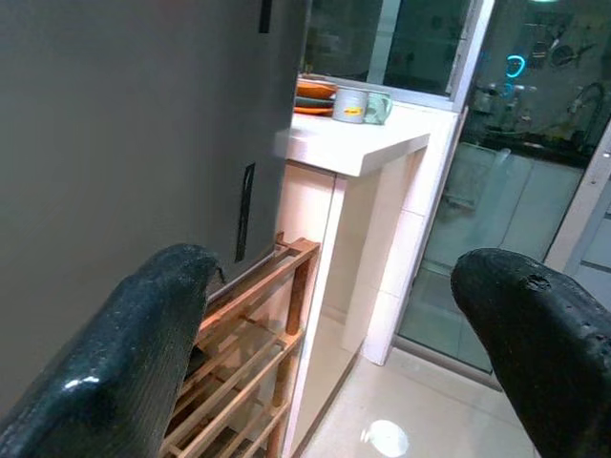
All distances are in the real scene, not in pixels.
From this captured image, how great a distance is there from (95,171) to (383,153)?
481 millimetres

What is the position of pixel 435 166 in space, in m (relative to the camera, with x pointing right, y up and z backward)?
(0.341, 0.154, -1.001)

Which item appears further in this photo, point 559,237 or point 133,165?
point 559,237

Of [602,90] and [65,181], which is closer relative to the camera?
[65,181]

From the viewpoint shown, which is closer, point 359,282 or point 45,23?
point 45,23

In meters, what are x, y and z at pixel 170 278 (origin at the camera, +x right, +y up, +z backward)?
(-0.025, -0.010, -0.074)

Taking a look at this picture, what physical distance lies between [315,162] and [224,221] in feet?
0.725

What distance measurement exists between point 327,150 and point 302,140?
0.043 metres

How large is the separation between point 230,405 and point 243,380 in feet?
0.269

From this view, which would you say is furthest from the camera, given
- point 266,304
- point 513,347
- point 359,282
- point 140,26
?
point 359,282

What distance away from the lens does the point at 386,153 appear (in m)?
0.661

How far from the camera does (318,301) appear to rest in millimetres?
672

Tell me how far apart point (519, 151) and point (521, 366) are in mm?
1132

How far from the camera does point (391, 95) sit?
39.65 inches

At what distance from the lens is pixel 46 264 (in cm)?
24.1

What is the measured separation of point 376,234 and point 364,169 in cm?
34.4

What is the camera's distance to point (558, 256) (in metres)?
1.058

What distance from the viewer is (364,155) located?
0.551 m

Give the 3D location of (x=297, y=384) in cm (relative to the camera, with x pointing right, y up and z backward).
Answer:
(-1.3, -30.9, -75.6)

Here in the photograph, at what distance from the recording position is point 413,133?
0.910 m

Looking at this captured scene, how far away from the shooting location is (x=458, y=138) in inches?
40.49

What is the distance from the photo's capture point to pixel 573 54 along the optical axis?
0.943 metres

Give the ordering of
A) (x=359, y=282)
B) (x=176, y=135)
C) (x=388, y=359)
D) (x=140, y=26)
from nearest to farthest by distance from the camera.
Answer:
1. (x=140, y=26)
2. (x=176, y=135)
3. (x=359, y=282)
4. (x=388, y=359)
